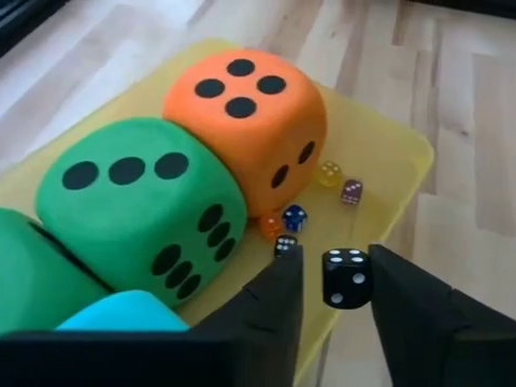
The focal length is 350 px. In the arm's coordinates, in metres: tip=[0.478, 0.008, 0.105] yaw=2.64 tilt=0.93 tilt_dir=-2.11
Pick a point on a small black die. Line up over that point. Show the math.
Small black die: pixel (343, 276)
Where the gripper would land: (338, 257)
Error right in the picture ≈ 0.000 m
Error up in the picture ≈ -0.009 m
Picture right, in the arm's axes = (cos(yaw), sin(yaw)) = (cos(2.64), sin(2.64)) = (-0.877, 0.481)
Picture up, in the arm's axes = (-sin(yaw), cos(yaw)) = (-0.481, -0.877)
Move = error right × picture right + error up × picture up = 0.000 × (-0.877, 0.481) + (-0.009) × (-0.481, -0.877) = (0.004, 0.008) m
New position = tip + move = (0.478, 0.008) + (0.004, 0.008) = (0.482, 0.016) m
Distance to move = √(0.004² + 0.008²) = 0.009 m
Lined up before moving (within 0.02 m)? 0.009 < 0.02, so yes
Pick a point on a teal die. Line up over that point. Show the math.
Teal die: pixel (120, 315)
Where the gripper would land: (338, 257)
Error right in the picture ≈ -0.077 m
Error up in the picture ≈ -0.011 m
Picture right, in the arm's axes = (cos(yaw), sin(yaw)) = (cos(2.64), sin(2.64)) = (-0.877, 0.481)
Picture up, in the arm's axes = (-sin(yaw), cos(yaw)) = (-0.481, -0.877)
Move = error right × picture right + error up × picture up = -0.077 × (-0.877, 0.481) + (-0.011) × (-0.481, -0.877) = (0.073, -0.027) m
New position = tip + move = (0.478, 0.008) + (0.073, -0.027) = (0.551, -0.019) m
Distance to move = √(0.073² + (-0.027)²) = 0.078 m
Lined up before moving (within 0.02 m)? 0.078 ≥ 0.02, so no
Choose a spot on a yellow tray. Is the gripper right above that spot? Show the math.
Yellow tray: pixel (390, 151)
Where the gripper would land: (338, 257)
Error right in the picture ≈ 0.049 m
Error up in the picture ≈ 0.108 m
Picture right, in the arm's axes = (cos(yaw), sin(yaw)) = (cos(2.64), sin(2.64)) = (-0.877, 0.481)
Picture up, in the arm's axes = (-sin(yaw), cos(yaw)) = (-0.481, -0.877)
Move = error right × picture right + error up × picture up = 0.049 × (-0.877, 0.481) + 0.108 × (-0.481, -0.877) = (-0.095, -0.071) m
New position = tip + move = (0.478, 0.008) + (-0.095, -0.071) = (0.383, -0.063) m
Distance to move = √((-0.095)² + (-0.071)²) = 0.119 m
Lined up (within 0.02 m)? 0.119 ≥ 0.02, so no
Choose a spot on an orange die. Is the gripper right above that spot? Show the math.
Orange die: pixel (245, 108)
Where the gripper would land: (338, 257)
Error right in the picture ≈ -0.042 m
Error up in the picture ≈ 0.102 m
Picture right, in the arm's axes = (cos(yaw), sin(yaw)) = (cos(2.64), sin(2.64)) = (-0.877, 0.481)
Picture up, in the arm's axes = (-sin(yaw), cos(yaw)) = (-0.481, -0.877)
Move = error right × picture right + error up × picture up = -0.042 × (-0.877, 0.481) + 0.102 × (-0.481, -0.877) = (-0.012, -0.110) m
New position = tip + move = (0.478, 0.008) + (-0.012, -0.110) = (0.466, -0.102) m
Distance to move = √((-0.012)² + (-0.110)²) = 0.111 m
Lined up (within 0.02 m)? 0.111 ≥ 0.02, so no
